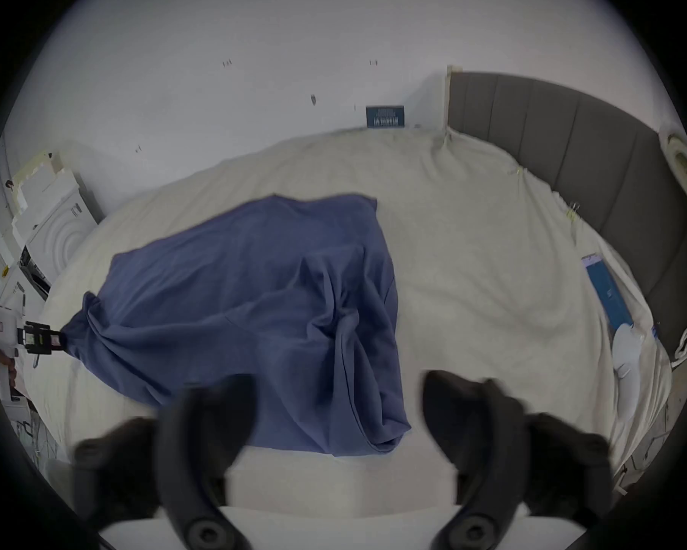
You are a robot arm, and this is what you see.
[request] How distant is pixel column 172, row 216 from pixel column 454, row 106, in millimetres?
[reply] 1063
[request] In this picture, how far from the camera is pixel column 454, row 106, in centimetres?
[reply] 62.2
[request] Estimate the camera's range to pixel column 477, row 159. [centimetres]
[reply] 44.7
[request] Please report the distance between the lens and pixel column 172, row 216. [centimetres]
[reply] 44.8
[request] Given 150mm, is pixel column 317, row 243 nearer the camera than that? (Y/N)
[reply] N.
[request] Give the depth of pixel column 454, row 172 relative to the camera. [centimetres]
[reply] 40.1
